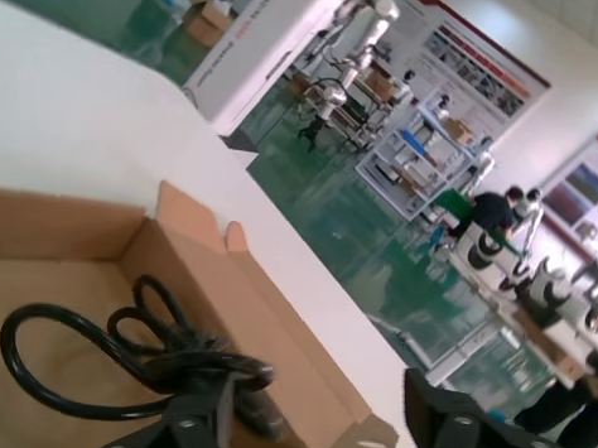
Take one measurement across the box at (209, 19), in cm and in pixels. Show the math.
Real size ~ 39.1 cm
Endpoints: (194, 37), (218, 9)
Apparent size = sqrt((218 - 194)**2 + (37 - 9)**2) = 37 px
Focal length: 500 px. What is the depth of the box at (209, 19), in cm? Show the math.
Distance from the camera = focal length * real size / apparent size = 500 * 39.1 / 37 = 528.4 cm
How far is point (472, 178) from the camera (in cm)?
573.4
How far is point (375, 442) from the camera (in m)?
0.416
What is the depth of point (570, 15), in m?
5.705
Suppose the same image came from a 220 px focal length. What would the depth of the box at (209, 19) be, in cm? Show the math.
Distance from the camera = focal length * real size / apparent size = 220 * 39.1 / 37 = 232.5 cm
